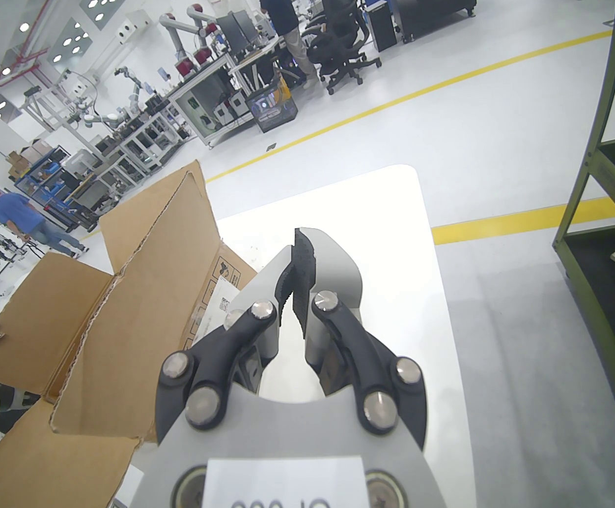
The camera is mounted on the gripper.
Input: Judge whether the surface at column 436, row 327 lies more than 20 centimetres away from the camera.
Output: yes
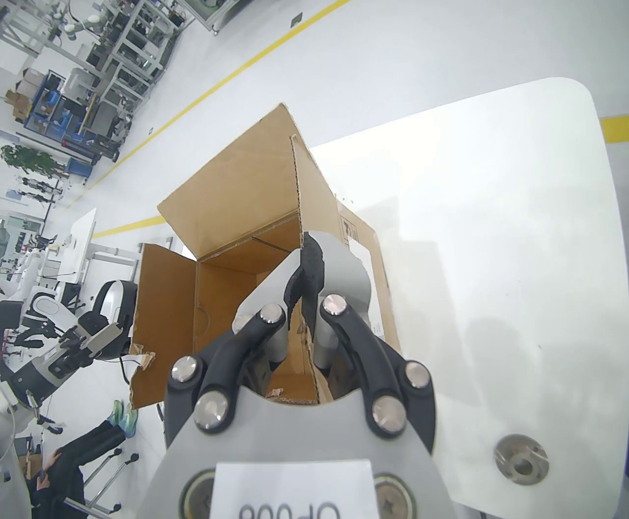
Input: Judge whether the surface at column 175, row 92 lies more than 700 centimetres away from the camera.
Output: no
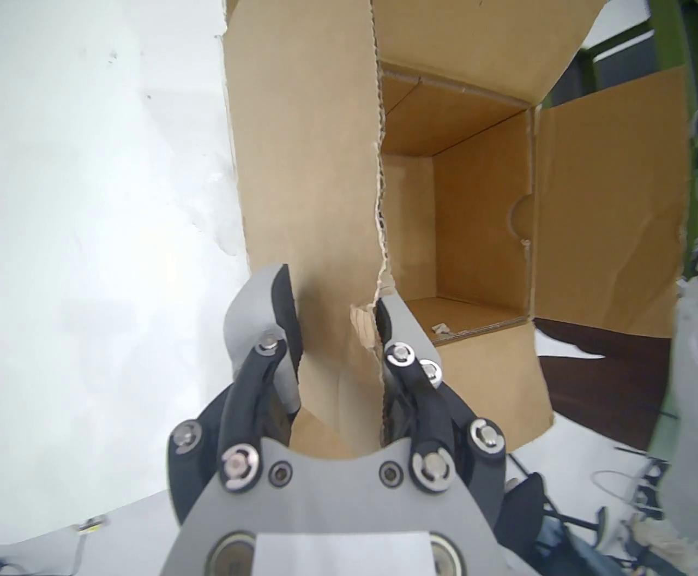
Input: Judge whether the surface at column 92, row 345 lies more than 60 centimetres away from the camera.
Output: no
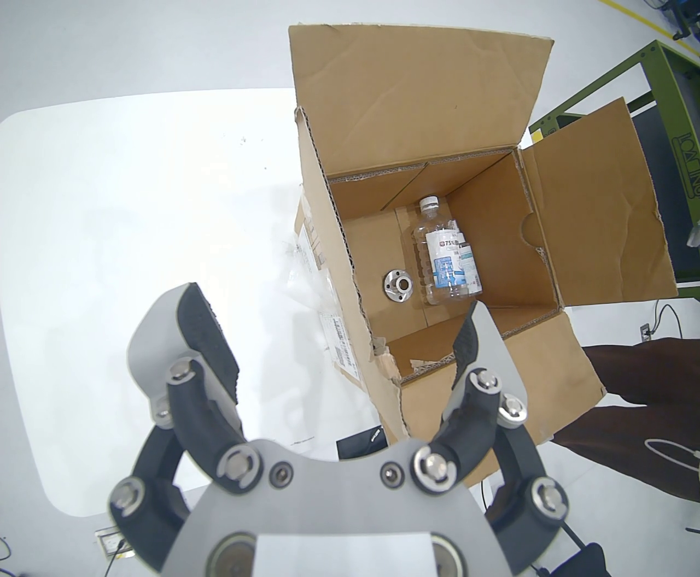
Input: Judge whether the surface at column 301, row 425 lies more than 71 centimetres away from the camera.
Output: no
